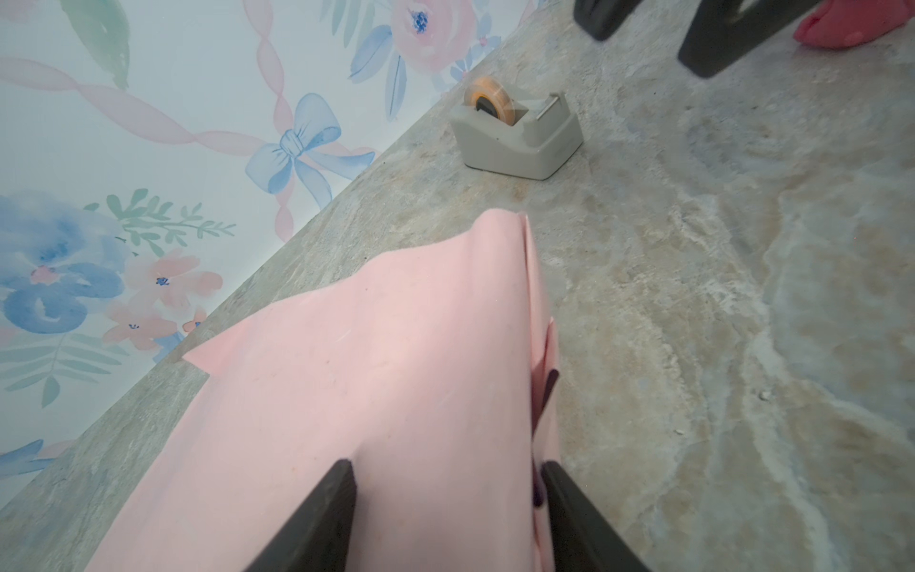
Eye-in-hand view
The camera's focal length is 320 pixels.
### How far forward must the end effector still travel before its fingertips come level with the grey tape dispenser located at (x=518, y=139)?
~8.5 in

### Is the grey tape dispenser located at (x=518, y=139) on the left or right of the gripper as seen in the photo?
right

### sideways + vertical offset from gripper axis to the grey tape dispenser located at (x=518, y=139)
2.1 in to the right and 2.9 in up

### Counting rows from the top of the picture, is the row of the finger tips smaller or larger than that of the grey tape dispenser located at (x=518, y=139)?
larger

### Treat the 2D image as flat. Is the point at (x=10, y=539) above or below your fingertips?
below

